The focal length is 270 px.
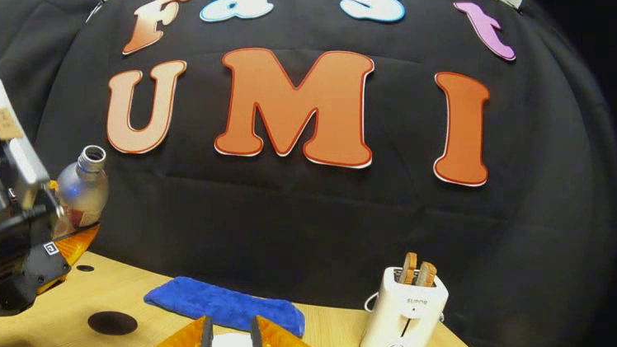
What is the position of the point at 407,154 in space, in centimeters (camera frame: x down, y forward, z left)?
(-5.1, 55.6, -22.3)

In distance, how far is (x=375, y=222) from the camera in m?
0.568

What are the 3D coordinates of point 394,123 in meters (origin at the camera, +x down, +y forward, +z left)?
(-0.129, 0.563, -0.199)

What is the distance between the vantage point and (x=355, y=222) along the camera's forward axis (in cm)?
57.5

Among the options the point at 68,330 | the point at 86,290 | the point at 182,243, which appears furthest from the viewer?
the point at 182,243

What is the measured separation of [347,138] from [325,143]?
2.07 inches

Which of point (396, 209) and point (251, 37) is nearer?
point (396, 209)

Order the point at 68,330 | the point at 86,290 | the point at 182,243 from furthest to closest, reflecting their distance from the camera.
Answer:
the point at 182,243 > the point at 86,290 > the point at 68,330

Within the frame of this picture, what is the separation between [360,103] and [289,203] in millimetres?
308

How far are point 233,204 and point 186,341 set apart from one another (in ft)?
1.726

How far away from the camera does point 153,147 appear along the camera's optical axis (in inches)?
24.98

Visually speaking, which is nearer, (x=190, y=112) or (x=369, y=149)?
(x=369, y=149)

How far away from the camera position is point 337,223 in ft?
1.903

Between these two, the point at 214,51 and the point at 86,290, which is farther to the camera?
the point at 214,51

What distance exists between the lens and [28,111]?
59.6 cm

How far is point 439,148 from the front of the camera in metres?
0.539

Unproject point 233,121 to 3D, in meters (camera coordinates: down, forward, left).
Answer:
(-0.149, 0.624, 0.178)

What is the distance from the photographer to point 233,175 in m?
0.609

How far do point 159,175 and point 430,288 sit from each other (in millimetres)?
697

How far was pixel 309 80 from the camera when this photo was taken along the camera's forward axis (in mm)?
607

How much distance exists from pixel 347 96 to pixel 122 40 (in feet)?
2.978

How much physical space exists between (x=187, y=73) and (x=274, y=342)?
0.776 meters

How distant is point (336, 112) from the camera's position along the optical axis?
58.8cm
